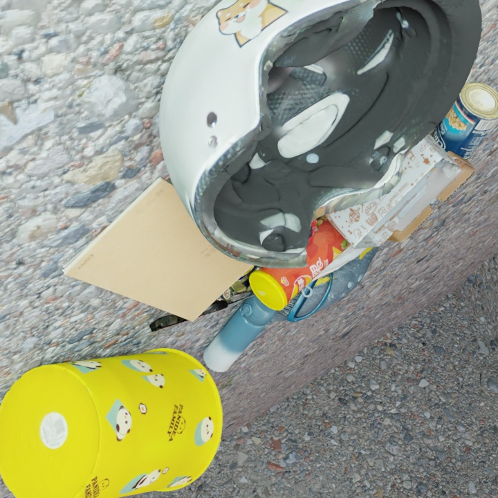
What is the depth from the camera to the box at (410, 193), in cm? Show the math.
Edge pixels: (346, 241), (454, 154)
Physical size parallel to the image plane ≈ 20.8 cm
Apparent size = √((454 − 346)² + (241 − 154)²) = 139 px
Focal length ≈ 630 px
Distance = focal length × physical size ÷ apparent size = 630 × 20.8 ÷ 139 = 94.3 cm
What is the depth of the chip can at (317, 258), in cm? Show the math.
Edge pixels: (257, 298), (334, 227)
Physical size parallel to the image plane ≈ 16.6 cm
Apparent size = √((334 − 257)² + (298 − 227)²) = 105 px
Distance = focal length × physical size ÷ apparent size = 630 × 16.6 ÷ 105 = 99.6 cm
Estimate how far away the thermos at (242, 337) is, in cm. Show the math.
Edge pixels: (263, 303), (209, 368)
Physical size parallel to the image plane ≈ 16.6 cm
Apparent size = √((263 − 209)² + (368 − 303)²) = 85 px
Distance = focal length × physical size ÷ apparent size = 630 × 16.6 ÷ 85 = 123.0 cm
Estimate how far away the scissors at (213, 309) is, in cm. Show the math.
Edge pixels: (149, 327), (251, 294)
Physical size parallel to the image plane ≈ 17.5 cm
Apparent size = √((251 − 149)² + (327 − 294)²) = 107 px
Distance = focal length × physical size ÷ apparent size = 630 × 17.5 ÷ 107 = 103.0 cm
